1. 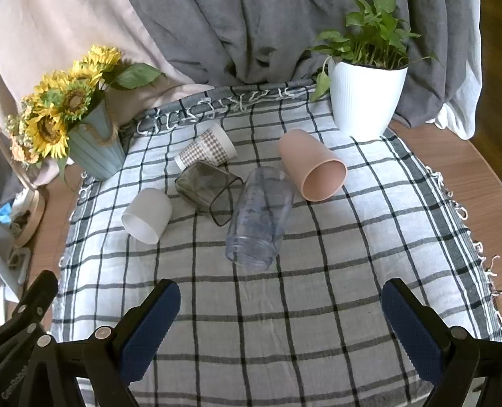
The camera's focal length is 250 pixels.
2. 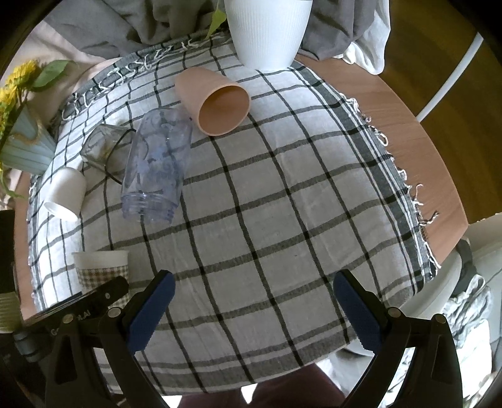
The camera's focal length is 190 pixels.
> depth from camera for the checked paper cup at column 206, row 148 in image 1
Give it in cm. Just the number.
39.5
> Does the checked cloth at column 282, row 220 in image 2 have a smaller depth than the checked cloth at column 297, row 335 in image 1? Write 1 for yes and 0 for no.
1
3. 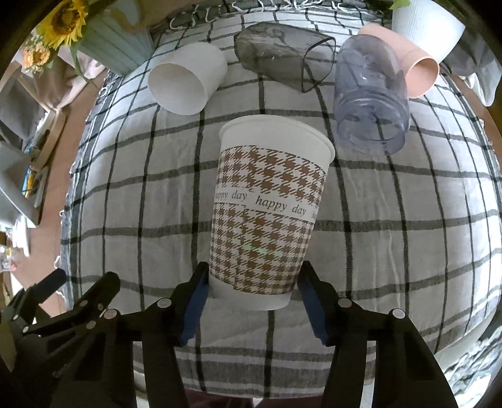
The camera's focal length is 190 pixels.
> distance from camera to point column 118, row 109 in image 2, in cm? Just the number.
26.6
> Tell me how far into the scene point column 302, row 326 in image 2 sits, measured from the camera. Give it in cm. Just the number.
18.0
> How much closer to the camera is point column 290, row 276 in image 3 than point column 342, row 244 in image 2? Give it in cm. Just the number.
10.7
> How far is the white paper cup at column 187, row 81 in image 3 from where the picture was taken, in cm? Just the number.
13.9
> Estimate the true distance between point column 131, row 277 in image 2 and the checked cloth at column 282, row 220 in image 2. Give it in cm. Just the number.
19.6
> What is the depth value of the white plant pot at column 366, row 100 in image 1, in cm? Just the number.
34.7
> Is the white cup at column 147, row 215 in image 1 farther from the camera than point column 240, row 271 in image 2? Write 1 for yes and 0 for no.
1
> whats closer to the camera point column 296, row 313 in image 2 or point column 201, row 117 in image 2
point column 296, row 313 in image 2
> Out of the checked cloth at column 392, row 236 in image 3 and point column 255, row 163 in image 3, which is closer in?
point column 255, row 163 in image 3
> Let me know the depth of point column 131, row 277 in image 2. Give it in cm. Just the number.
19.3
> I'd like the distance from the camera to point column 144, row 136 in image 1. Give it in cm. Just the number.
56.0
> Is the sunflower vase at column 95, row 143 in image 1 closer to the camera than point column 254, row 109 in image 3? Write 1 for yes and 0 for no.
0
